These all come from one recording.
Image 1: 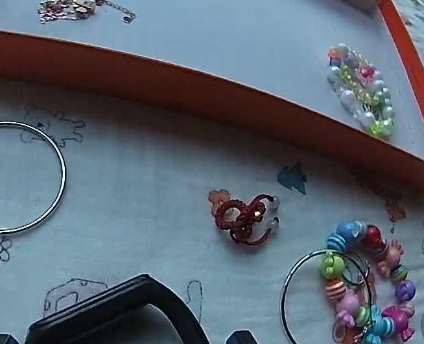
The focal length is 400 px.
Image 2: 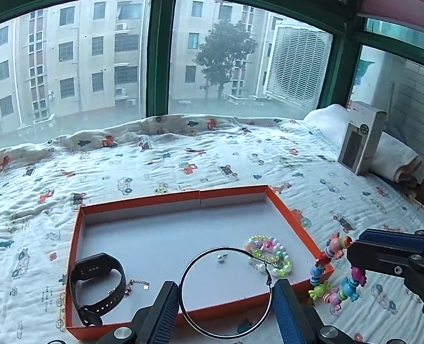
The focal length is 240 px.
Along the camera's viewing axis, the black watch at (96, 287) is 23.7 centimetres out.
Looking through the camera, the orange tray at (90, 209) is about 32.6 centimetres away.
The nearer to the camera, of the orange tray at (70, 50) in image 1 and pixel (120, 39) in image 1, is the orange tray at (70, 50) in image 1.
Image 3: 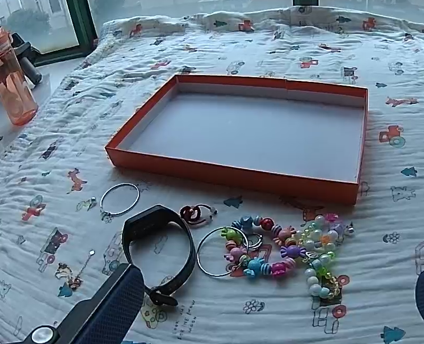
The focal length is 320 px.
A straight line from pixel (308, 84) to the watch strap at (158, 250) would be 30.4 centimetres long.
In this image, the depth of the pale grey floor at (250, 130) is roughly 41.6 centimetres.
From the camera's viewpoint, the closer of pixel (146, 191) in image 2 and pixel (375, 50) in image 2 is pixel (146, 191) in image 2.
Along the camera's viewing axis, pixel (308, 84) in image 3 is 43.3 centimetres out.
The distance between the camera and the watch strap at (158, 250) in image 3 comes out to 30.5 centimetres.
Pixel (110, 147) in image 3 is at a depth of 41.1 centimetres.
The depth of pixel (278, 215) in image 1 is 18.7 centimetres.
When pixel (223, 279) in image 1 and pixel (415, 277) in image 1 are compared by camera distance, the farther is pixel (415, 277) in image 1.
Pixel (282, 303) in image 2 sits 9.5 centimetres from the camera.
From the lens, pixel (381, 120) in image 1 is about 25.2 centimetres away.
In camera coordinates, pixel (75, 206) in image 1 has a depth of 14.7 centimetres.
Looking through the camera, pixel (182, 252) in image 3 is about 29.9 centimetres away.
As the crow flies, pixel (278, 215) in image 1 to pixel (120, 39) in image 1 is 11.7 centimetres.
